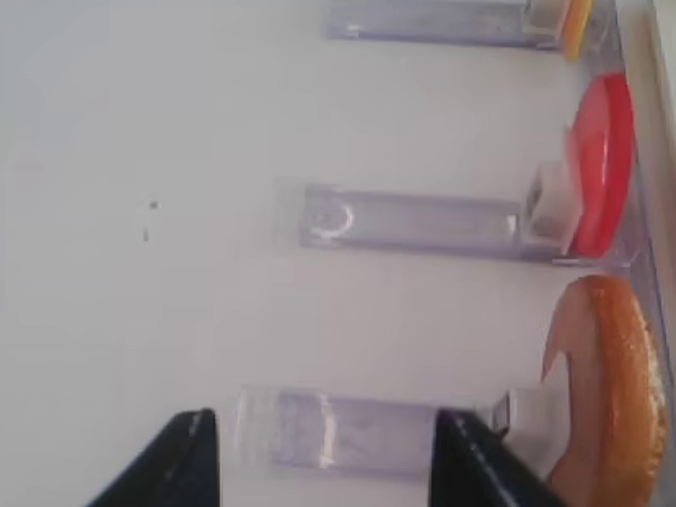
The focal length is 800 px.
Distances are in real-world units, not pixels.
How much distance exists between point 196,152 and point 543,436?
23.3 cm

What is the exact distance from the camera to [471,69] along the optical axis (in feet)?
1.520

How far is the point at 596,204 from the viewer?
0.342 meters

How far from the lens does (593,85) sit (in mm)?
361

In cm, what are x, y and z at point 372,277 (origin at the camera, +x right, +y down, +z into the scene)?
(1.7, 1.2, 38.6)

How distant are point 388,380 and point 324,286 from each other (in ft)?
0.186

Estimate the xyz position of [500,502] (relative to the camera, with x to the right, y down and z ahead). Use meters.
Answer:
(0.018, 0.028, 0.089)

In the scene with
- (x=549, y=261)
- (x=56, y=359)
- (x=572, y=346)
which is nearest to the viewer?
(x=572, y=346)

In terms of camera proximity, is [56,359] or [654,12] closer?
[56,359]

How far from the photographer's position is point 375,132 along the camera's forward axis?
1.431ft

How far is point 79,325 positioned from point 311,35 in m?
0.222

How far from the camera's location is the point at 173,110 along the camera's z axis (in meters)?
0.443

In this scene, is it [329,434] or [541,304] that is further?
[541,304]

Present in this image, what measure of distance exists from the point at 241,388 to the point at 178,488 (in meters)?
0.266

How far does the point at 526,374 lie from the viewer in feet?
1.182

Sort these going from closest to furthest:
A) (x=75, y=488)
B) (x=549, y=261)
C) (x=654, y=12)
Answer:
(x=75, y=488), (x=549, y=261), (x=654, y=12)

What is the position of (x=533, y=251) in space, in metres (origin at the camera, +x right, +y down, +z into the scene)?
(0.096, -0.001, 0.394)

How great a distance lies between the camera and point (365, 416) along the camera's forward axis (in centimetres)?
34.7

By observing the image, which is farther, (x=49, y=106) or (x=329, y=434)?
(x=49, y=106)

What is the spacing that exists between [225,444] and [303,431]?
3.4 cm

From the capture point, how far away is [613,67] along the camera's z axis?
18.18 inches

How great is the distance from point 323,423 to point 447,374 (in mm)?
60

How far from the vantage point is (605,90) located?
0.344 m
